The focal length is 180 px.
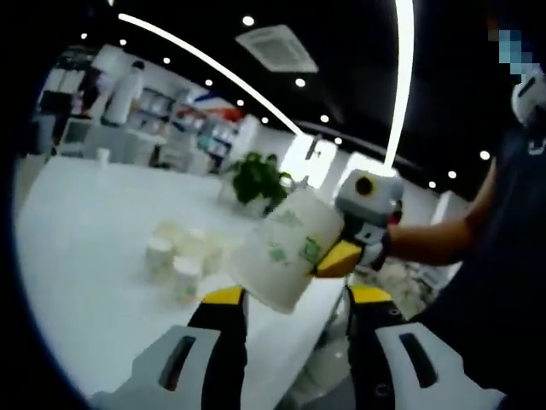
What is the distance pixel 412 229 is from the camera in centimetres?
29.2

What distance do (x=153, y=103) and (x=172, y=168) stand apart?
2.701 m

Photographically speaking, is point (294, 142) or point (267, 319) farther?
point (294, 142)

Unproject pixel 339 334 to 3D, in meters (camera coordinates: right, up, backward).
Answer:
(0.110, -0.283, -0.335)

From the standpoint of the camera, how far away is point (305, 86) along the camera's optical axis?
10.925 feet

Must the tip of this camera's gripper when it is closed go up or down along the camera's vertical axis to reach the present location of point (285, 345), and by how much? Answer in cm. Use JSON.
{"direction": "down", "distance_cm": 20.8}

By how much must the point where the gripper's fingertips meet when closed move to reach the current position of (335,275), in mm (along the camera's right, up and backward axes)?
(38, -2, -13)

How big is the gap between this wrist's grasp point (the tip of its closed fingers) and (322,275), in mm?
26

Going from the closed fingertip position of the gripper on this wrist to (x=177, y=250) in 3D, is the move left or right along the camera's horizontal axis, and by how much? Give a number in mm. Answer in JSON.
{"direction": "left", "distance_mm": 209}

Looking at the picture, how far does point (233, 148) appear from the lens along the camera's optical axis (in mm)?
5795

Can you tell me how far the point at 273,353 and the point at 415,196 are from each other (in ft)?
17.633

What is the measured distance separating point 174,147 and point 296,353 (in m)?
3.072

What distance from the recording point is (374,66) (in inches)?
65.60

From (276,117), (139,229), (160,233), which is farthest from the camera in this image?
(276,117)

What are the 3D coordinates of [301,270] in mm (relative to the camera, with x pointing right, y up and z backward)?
(7, -43, -126)

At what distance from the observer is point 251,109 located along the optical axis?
5660 mm

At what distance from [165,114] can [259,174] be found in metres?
4.817

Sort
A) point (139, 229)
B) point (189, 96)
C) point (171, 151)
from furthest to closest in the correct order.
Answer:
1. point (189, 96)
2. point (171, 151)
3. point (139, 229)

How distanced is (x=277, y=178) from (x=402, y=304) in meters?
2.583

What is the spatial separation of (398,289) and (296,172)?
4481 mm

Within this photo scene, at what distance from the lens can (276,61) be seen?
1.967 meters

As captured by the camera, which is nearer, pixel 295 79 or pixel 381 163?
pixel 295 79

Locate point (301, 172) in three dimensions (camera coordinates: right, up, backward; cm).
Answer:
(33.1, 120.1, -567.5)

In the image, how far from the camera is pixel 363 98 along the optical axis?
8.537ft

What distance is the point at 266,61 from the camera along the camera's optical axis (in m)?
2.053

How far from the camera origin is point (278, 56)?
1.851 meters

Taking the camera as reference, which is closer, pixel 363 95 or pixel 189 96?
pixel 363 95
